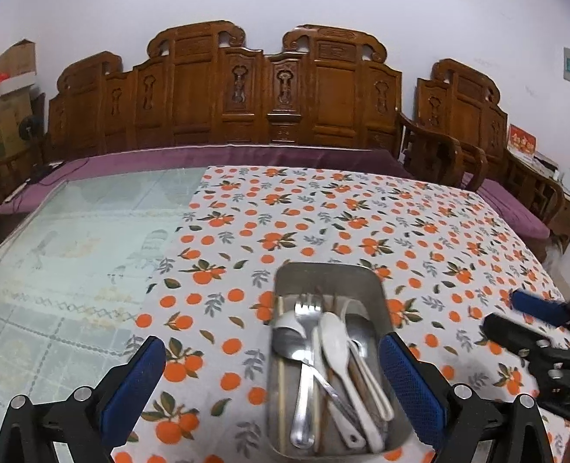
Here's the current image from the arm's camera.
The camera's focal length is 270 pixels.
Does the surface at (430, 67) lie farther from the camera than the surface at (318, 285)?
Yes

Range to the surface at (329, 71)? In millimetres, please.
Approx. 1134 mm

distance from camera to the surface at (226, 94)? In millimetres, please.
Approx. 1169 mm

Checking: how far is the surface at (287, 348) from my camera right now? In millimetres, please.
Approx. 239 mm

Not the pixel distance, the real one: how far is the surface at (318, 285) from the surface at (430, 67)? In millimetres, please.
Approx. 1482 mm

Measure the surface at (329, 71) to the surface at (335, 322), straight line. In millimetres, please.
Approx. 1259 mm

